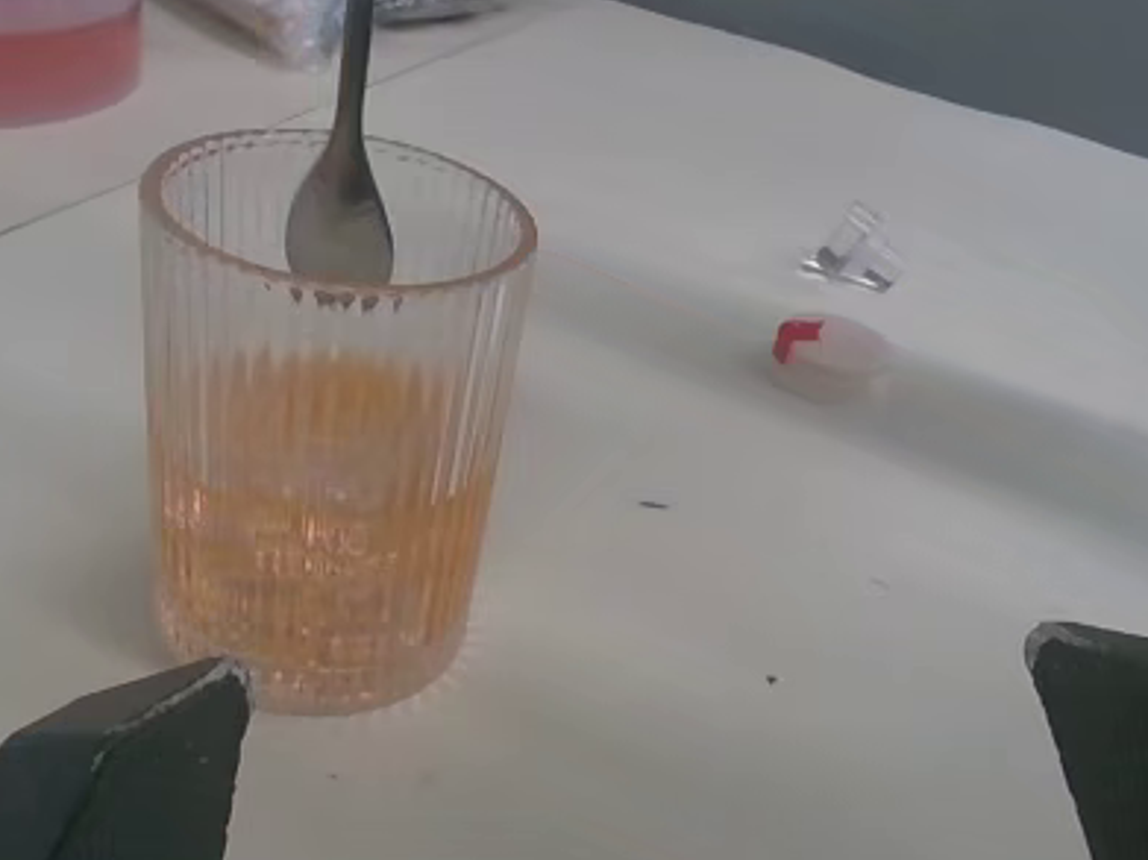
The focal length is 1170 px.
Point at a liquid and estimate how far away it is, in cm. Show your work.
Pixel: (318, 562)
Edge pixels: (160, 535), (480, 535)
Size in the image = 480 - 160 = 320 px
Real size ≈ 6.1 cm
Distance = focal length * real size / size in the image = 1170 * 6.1 / 320 = 22.3 cm
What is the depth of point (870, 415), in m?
0.37
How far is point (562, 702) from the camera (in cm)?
24.9
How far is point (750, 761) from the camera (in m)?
0.24
